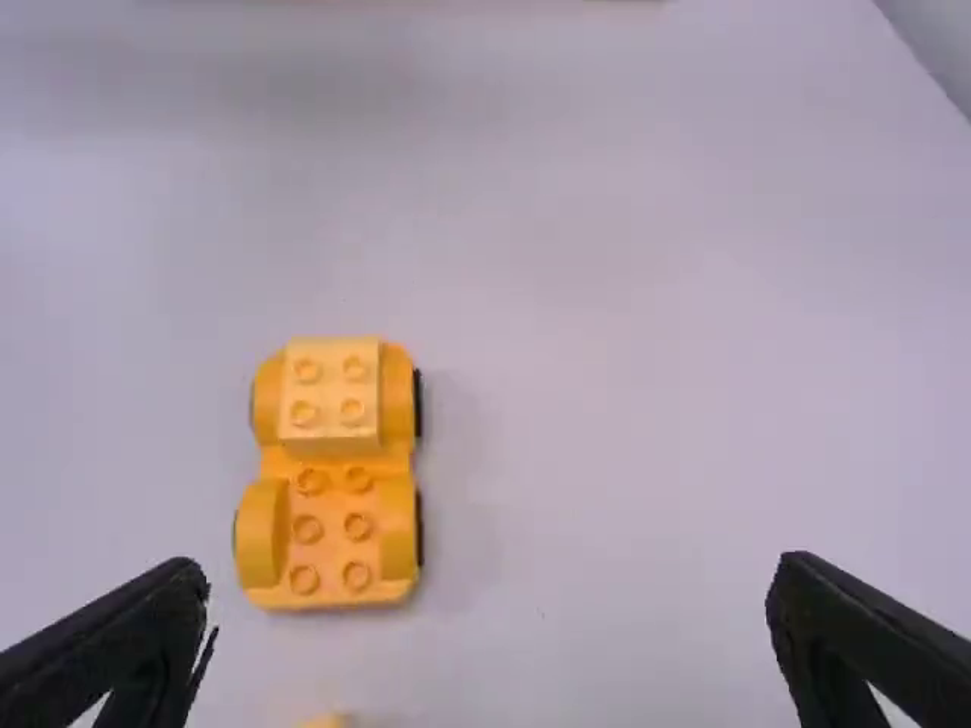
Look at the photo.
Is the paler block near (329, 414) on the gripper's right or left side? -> Left.
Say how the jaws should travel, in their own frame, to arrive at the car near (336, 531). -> Left by 0.050 metres, down by 0.059 metres and forward by 0.081 metres.
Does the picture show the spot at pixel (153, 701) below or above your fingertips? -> Below.
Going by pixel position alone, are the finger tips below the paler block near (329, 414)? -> Yes.
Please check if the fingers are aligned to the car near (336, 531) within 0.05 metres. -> No.
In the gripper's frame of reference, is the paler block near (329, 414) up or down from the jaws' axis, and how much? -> Down by 0.025 metres.
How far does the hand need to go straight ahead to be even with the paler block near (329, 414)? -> Roughly 0.098 metres.
